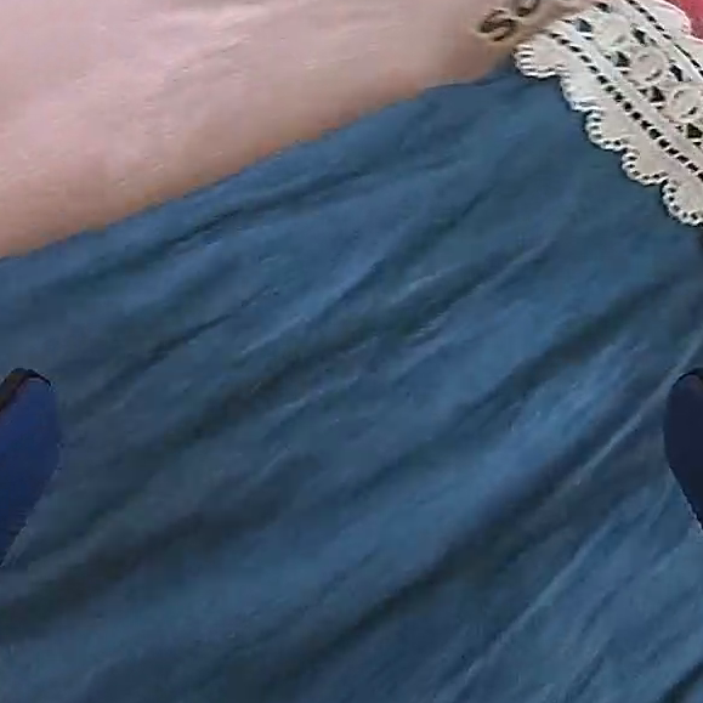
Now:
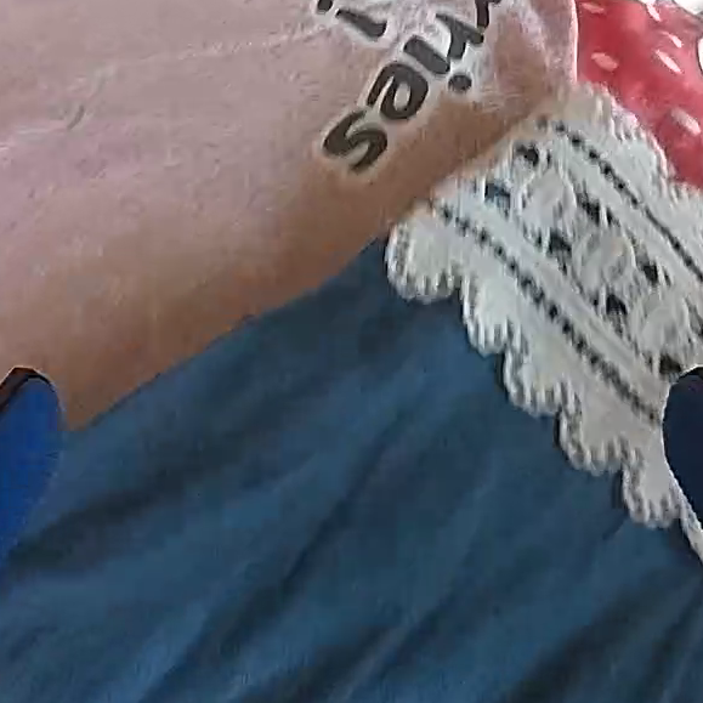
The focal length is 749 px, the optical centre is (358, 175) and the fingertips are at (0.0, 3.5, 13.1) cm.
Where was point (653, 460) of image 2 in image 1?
[684, 186]
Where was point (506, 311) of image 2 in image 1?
[589, 94]
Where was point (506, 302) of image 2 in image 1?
[589, 88]
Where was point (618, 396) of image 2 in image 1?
[660, 146]
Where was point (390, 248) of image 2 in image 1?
[518, 53]
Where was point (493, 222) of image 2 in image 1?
[581, 43]
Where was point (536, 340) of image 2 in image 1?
[608, 112]
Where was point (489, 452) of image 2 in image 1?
[578, 165]
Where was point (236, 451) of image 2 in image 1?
[424, 148]
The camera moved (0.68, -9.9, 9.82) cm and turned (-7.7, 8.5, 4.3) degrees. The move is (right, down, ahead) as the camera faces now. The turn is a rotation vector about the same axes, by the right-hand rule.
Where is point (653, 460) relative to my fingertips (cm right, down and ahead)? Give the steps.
Match in image 1: (684, 186)
Lens distortion: too large to triangulate
Estimated depth: about 14.9 cm
Right of the camera: about 6.6 cm
Down from the camera: about 6.4 cm
From the fingertips = (right, down, depth) - fingertips = (6.6, 6.4, 14.9) - (0.0, 3.5, 13.1) = (6.6, 2.9, 1.8) cm
Between the fingers? no
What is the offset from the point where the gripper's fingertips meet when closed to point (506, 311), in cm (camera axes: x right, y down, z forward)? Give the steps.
Match in image 1: (589, 94)
Lens distortion: small
Corrected for the turn = (589, 94) rotated by (7.7, -8.5, -4.3) degrees = (466, -19)
Parallax in y = -19 - 311 = -330 px
Pixels from centre = -19 - 175 = -194 px
Depth = (focal length * move down - pixels from centre * move ahead) / parallax = (749 * (-9.9) - (-194) * 9.82) / (-330) = (-7415.1 - (-1905.08)) / (-330) = -5510.02 / (-330) = 16.7 cm
Right of the camera = (x - centre x) * depth / focal length = (506 - 358) * 16.7 / 749 = 3.3 cm
Down from the camera = (y - centre y) * depth / focal length = (311 - 175) * 16.7 / 749 = 3.0 cm
From the fingertips = (right, down, depth) - fingertips = (3.3, 3.0, 16.7) - (0.0, 3.5, 13.1) = (3.3, -0.5, 3.6) cm
Between the fingers? no
